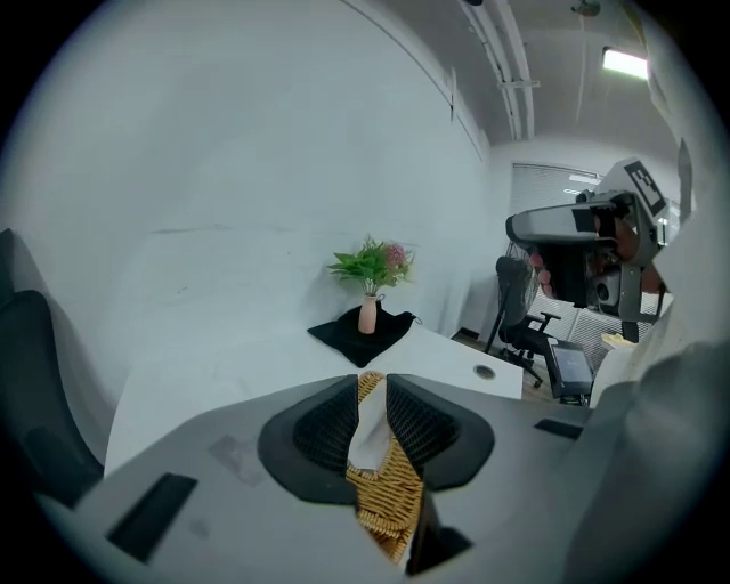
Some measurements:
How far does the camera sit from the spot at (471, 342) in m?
2.008
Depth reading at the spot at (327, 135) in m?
0.393
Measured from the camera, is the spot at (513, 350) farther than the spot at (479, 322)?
No.
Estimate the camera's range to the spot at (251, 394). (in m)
0.269
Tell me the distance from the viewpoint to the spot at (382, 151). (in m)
0.542
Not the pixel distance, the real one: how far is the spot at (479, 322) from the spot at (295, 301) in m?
2.357
